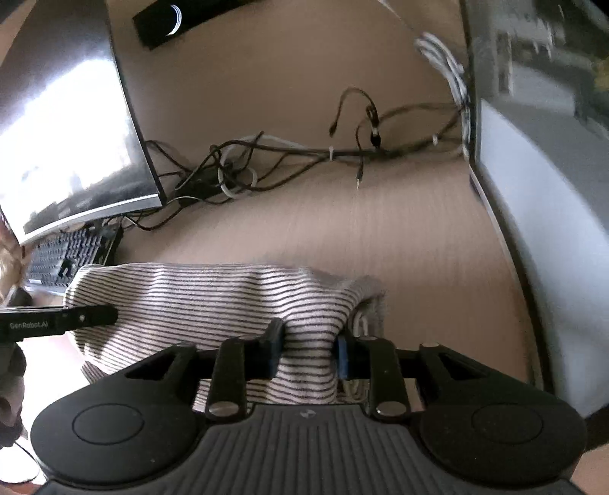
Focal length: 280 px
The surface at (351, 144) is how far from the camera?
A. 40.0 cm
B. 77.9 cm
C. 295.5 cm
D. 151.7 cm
A
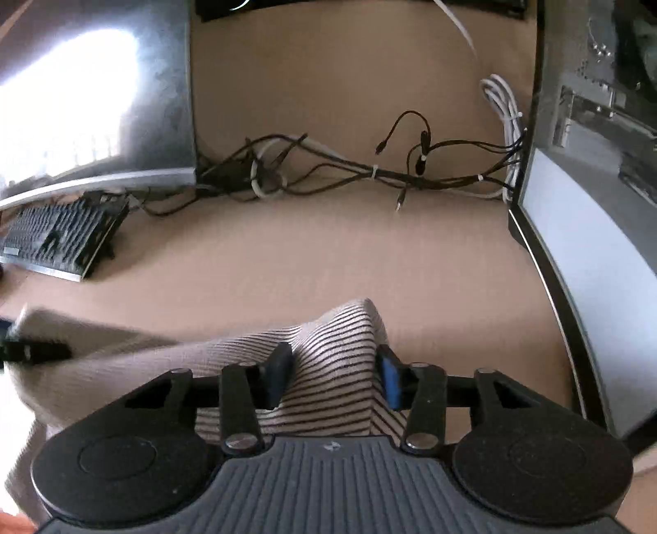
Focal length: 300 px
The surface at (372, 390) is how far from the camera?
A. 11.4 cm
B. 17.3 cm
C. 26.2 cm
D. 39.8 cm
A
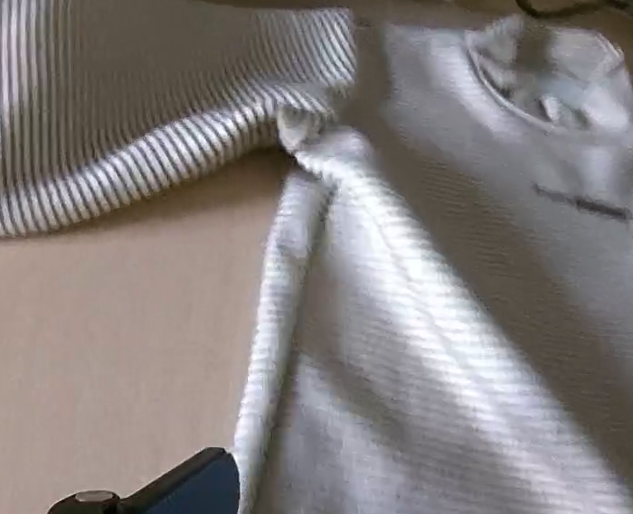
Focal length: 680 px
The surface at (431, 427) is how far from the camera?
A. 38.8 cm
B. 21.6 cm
B
